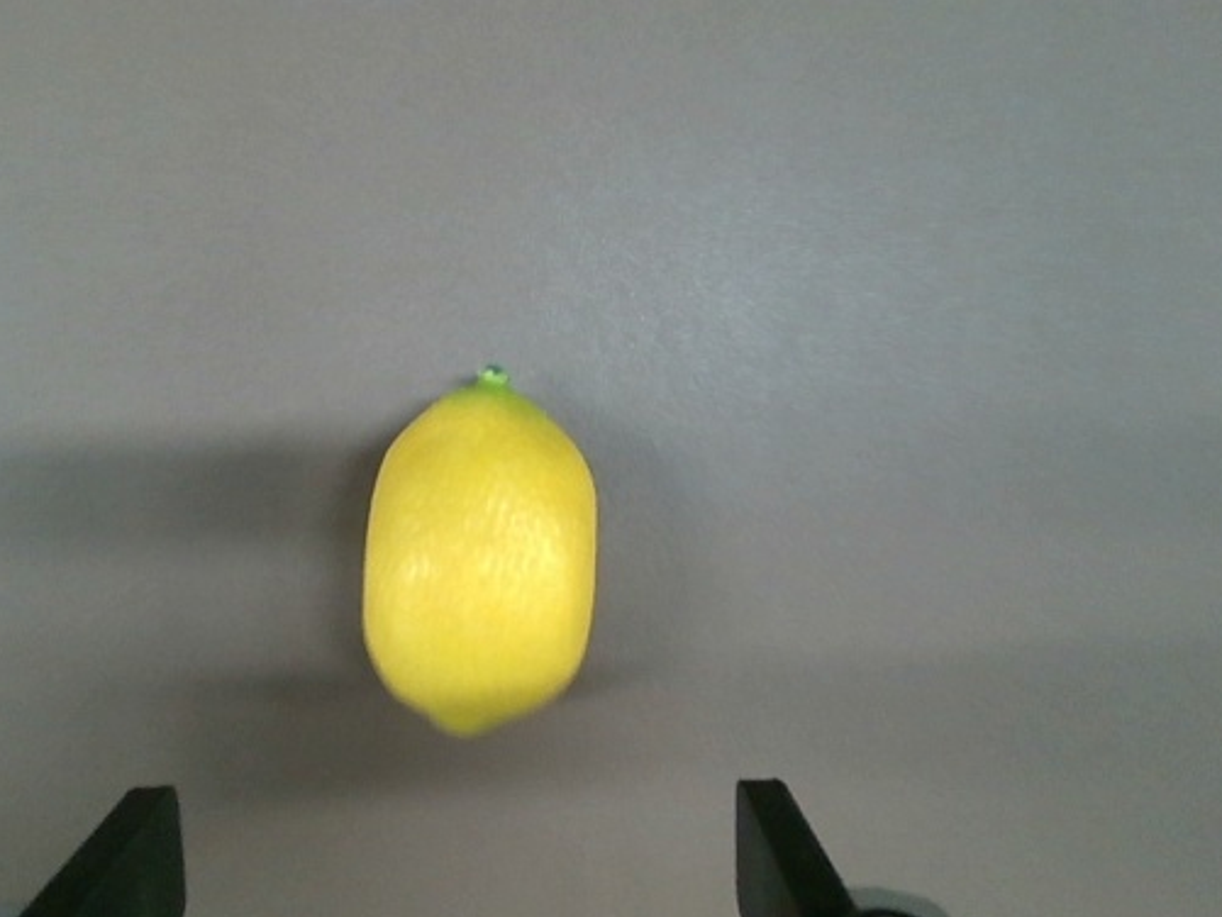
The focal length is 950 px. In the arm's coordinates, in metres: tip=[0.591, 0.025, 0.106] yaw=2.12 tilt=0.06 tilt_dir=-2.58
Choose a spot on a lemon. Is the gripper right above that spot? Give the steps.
Lemon: at (481, 535)
Going straight down, the gripper lands at: (474, 700)
Error right in the image ≈ 0.002 m
Error up in the image ≈ 0.038 m
Image right, in the arm's axes = (cos(yaw), sin(yaw)) = (cos(2.12), sin(2.12)) = (-0.522, 0.853)
Image up, in the arm's axes = (-sin(yaw), cos(yaw)) = (-0.853, -0.522)
Move = error right · image right + error up · image up = 0.002 · (-0.522, 0.853) + 0.038 · (-0.853, -0.522) = (-0.033, -0.018) m
Target = tip + move = (0.591, 0.025) + (-0.033, -0.018) = (0.558, 0.007) m
Length of the move = √((-0.033)² + (-0.018)²) = 0.038 m
Lined up (within 0.02 m)? 0.038 ≥ 0.02, so no
